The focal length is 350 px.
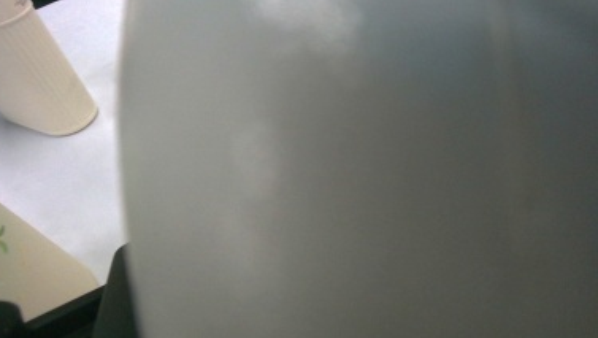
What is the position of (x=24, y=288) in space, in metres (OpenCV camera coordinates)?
(-0.138, 0.060, 0.178)

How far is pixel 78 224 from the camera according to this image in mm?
284

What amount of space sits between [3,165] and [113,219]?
12.9cm

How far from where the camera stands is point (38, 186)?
30.7 centimetres

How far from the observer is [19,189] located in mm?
305

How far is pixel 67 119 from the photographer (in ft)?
1.084

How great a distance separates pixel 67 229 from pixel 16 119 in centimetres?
14.0

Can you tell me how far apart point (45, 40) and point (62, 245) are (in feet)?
0.546

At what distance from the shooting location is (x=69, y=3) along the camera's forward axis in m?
0.490

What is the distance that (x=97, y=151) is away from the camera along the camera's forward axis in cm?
32.9

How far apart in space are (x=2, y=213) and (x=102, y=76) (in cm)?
26.9

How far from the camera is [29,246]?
0.184 metres

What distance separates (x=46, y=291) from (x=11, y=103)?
207mm

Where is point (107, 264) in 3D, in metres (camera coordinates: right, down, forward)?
(-0.143, 0.071, 0.264)

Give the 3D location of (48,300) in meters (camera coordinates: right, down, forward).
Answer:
(-0.137, 0.072, 0.194)

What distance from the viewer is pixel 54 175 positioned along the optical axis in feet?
1.029

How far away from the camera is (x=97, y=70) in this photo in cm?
40.2
